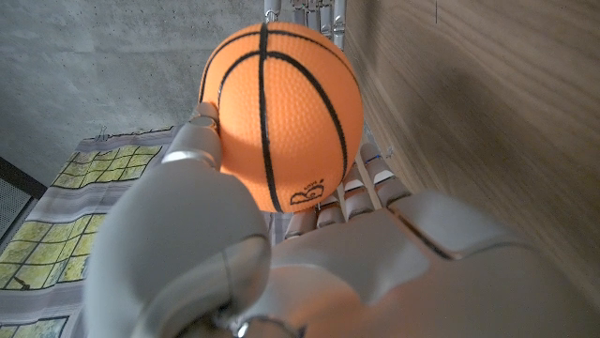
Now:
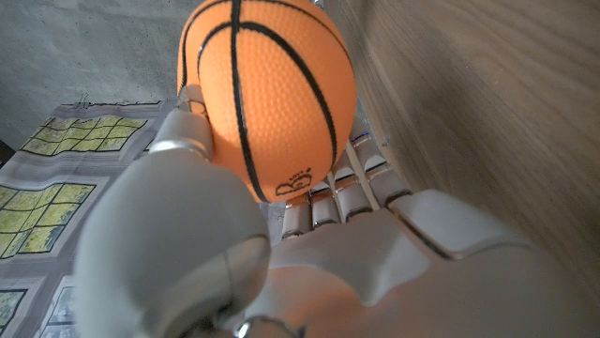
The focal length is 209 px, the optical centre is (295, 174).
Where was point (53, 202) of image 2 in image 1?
[85, 232]
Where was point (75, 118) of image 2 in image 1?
[97, 151]
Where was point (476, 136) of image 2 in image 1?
[471, 150]
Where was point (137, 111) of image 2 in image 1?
[152, 138]
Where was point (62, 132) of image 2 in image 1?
[86, 165]
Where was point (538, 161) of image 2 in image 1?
[526, 175]
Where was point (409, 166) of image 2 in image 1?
[413, 177]
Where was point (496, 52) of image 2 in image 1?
[481, 75]
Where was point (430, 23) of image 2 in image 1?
[421, 45]
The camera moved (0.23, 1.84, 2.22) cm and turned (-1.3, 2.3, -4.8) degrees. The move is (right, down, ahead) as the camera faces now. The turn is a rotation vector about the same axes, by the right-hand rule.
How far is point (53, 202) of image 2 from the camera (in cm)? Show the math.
Same point in image 1: (85, 232)
Lens distortion: small
Corrected for the turn = (85, 232) rotated by (1.3, -2.3, 4.8) degrees = (64, 211)
Parallax in x = 64 − 53 = 11 px
Pixels from centre = 64 − 295 = -231 px
Depth = (focal length × move right − pixels from centre × move ahead) ÷ parallax = (209 × 0.23 − (-231) × 2.22) ÷ 11 = (48.07 − (-512.82)) ÷ 11 = 560.89 ÷ 11 = 51.0 cm
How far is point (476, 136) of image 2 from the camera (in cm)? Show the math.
Same point in image 1: (471, 150)
Lens distortion: small
Corrected for the turn = (471, 150) rotated by (1.3, -2.3, 4.8) degrees = (459, 160)
Parallax in y = 160 − 136 = 24 px
Pixels from centre = 160 − 174 = -14 px
Depth = (focal length × move down − pixels from centre × move ahead) ÷ parallax = (209 × 1.84 − (-14) × 2.22) ÷ 24 = (384.56 − (-31.08)) ÷ 24 = 415.64 ÷ 24 = 17.3 cm
